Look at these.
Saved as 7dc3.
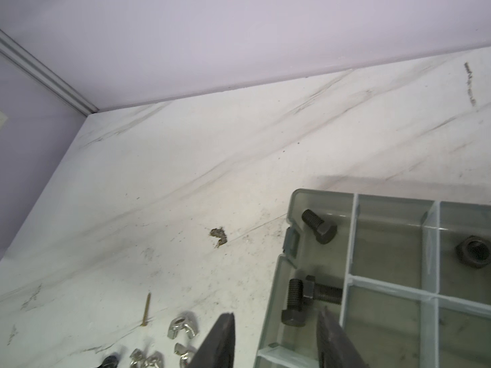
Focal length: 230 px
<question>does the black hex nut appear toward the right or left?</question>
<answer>right</answer>
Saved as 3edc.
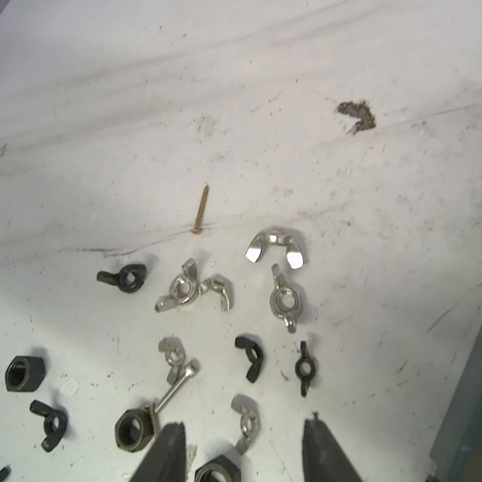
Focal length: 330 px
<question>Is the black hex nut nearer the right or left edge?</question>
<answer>left</answer>
